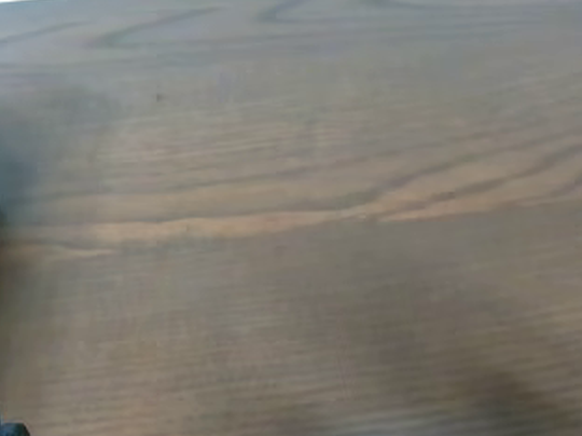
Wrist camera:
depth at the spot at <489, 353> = 25.5 centimeters
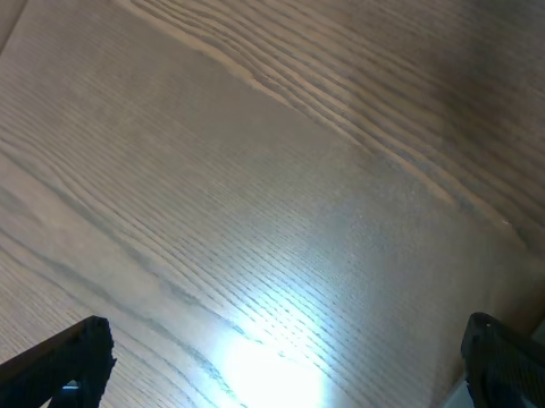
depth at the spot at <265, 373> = 32.1 centimeters
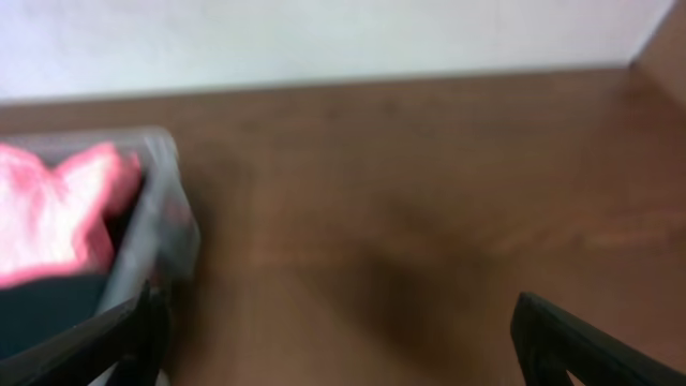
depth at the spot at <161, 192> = 30.0 centimeters
